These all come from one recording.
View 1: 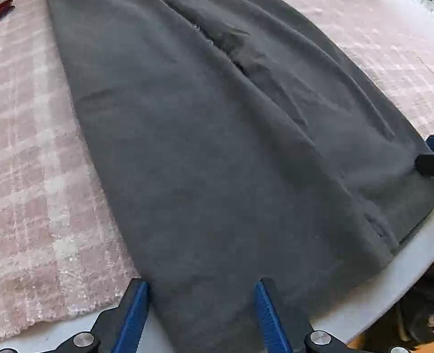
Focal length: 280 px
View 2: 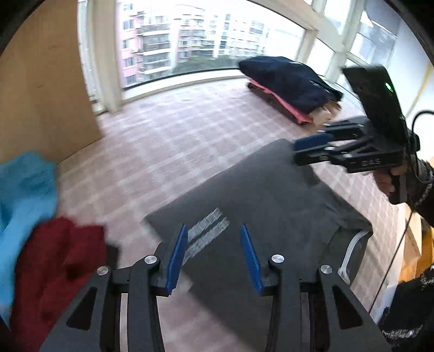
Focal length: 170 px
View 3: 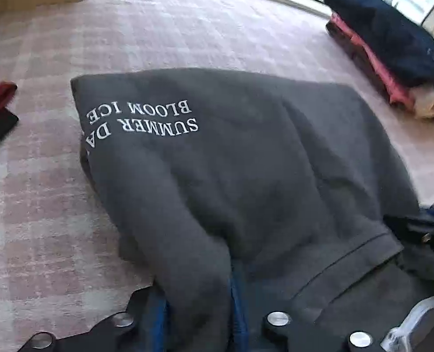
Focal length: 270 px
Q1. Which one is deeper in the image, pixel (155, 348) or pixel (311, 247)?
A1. pixel (311, 247)

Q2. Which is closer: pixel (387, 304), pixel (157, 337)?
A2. pixel (157, 337)

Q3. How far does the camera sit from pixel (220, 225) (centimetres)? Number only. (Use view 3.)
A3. 10.9

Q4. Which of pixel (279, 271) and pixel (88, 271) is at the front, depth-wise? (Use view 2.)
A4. pixel (279, 271)

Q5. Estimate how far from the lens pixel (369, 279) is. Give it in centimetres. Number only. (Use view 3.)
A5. 13.5

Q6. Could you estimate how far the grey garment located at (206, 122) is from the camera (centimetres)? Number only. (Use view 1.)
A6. 16.1

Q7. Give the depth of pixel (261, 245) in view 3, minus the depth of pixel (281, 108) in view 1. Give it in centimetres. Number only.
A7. -5.6

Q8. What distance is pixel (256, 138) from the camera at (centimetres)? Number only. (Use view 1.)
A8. 16.0

